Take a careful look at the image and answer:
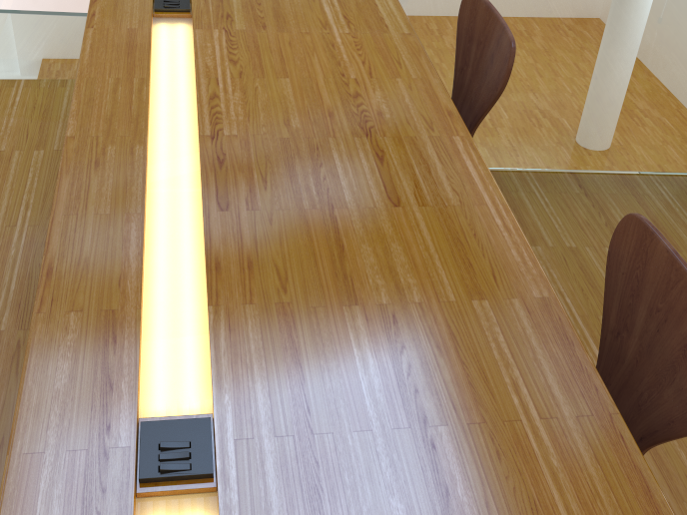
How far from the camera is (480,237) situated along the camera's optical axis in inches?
56.8

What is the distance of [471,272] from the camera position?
136 cm

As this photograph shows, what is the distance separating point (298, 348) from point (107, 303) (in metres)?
0.28

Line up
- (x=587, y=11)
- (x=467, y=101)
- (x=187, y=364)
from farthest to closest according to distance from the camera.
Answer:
(x=587, y=11) > (x=467, y=101) > (x=187, y=364)

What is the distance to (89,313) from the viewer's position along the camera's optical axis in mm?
1222

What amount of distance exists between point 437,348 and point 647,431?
1.16 ft

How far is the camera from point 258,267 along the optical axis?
4.38 ft

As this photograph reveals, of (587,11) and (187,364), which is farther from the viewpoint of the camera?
(587,11)

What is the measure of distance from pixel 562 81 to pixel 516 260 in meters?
1.42

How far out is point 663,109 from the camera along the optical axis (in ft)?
8.98

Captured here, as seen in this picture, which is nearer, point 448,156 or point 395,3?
point 448,156

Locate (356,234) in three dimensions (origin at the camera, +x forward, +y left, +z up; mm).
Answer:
(1424, -22, 37)

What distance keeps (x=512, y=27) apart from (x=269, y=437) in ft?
5.93

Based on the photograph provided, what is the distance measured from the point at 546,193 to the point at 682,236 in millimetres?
417

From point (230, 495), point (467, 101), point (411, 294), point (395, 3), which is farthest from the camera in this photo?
point (395, 3)

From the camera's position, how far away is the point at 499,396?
115 centimetres

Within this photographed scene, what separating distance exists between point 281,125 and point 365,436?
795 mm

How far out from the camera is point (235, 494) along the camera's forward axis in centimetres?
99

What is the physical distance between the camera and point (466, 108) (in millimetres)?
2115

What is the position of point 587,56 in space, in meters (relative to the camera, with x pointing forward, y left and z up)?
(2.61, -0.72, 0.59)

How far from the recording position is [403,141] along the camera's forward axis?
5.52 ft

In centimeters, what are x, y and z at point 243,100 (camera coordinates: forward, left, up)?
(177, 20, 31)

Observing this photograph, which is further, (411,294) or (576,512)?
(411,294)
